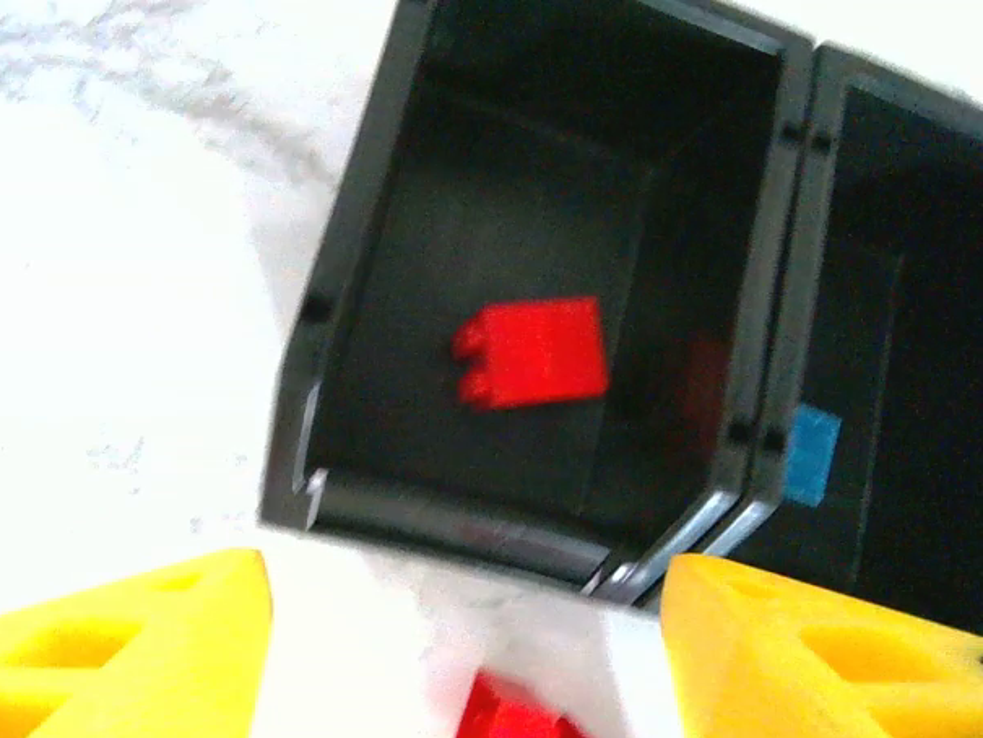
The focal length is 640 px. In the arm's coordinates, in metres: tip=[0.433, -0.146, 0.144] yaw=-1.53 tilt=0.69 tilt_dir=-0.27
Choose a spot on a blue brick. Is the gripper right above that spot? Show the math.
Blue brick: pixel (813, 454)
Going straight down, the gripper lands at: (389, 529)
Error right in the picture ≈ 0.155 m
Error up in the picture ≈ 0.025 m
Picture right, in the arm's axes = (cos(yaw), sin(yaw)) = (cos(-1.53), sin(-1.53)) = (0.041, -0.999)
Picture up, in the arm's axes = (-sin(yaw), cos(yaw)) = (0.999, 0.041)
Move = error right × picture right + error up × picture up = 0.155 × (0.041, -0.999) + 0.025 × (0.999, 0.041) = (0.031, -0.154) m
New position = tip + move = (0.433, -0.146) + (0.031, -0.154) = (0.464, -0.300) m
Distance to move = √(0.031² + (-0.154)²) = 0.157 m
Lined up (within 0.02 m)? 0.157 ≥ 0.02, so no
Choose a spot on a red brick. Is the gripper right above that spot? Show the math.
Red brick: pixel (532, 348)
Going straight down, the gripper lands at: (389, 529)
Error right in the picture ≈ 0.044 m
Error up in the picture ≈ 0.056 m
Picture right, in the arm's axes = (cos(yaw), sin(yaw)) = (cos(-1.53), sin(-1.53)) = (0.041, -0.999)
Picture up, in the arm's axes = (-sin(yaw), cos(yaw)) = (0.999, 0.041)
Move = error right × picture right + error up × picture up = 0.044 × (0.041, -0.999) + 0.056 × (0.999, 0.041) = (0.058, -0.042) m
New position = tip + move = (0.433, -0.146) + (0.058, -0.042) = (0.491, -0.188) m
Distance to move = √(0.058² + (-0.042)²) = 0.072 m
Lined up (within 0.02 m)? 0.072 ≥ 0.02, so no
